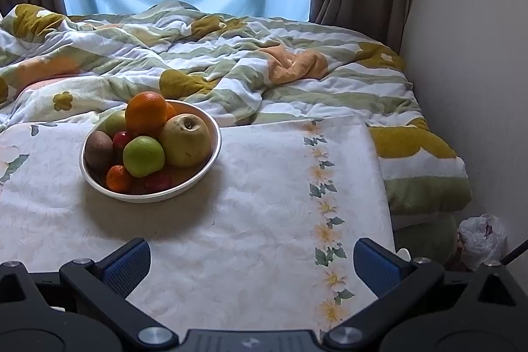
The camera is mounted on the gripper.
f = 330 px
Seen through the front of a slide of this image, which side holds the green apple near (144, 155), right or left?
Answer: left
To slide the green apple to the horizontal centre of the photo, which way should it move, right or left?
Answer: right
